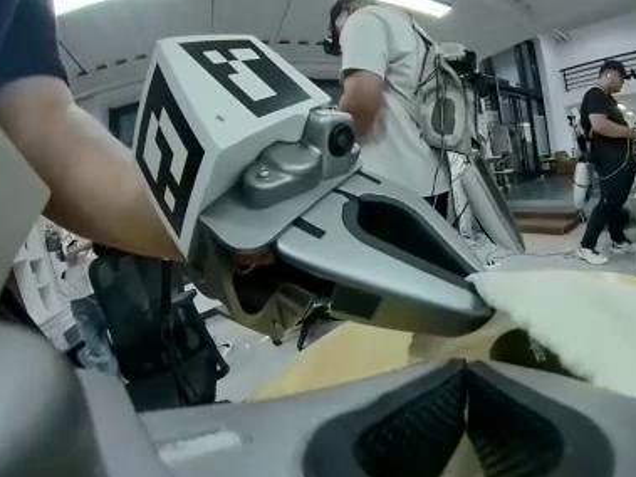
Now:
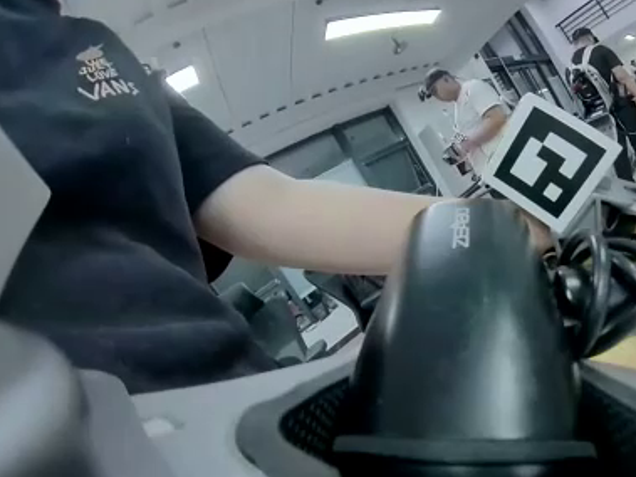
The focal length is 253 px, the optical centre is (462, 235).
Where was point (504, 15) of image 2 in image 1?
[513, 39]
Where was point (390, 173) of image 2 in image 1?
hidden
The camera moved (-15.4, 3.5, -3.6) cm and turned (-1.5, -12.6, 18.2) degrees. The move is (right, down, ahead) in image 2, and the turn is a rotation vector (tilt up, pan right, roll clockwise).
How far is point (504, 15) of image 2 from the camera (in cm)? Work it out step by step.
In image 1: (513, 39)
Lens distortion: too large to triangulate
Depth by eye ≈ 300.2 cm
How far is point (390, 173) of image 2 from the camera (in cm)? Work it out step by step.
In image 1: hidden, so can't triangulate
Depth by eye ≈ 388.8 cm
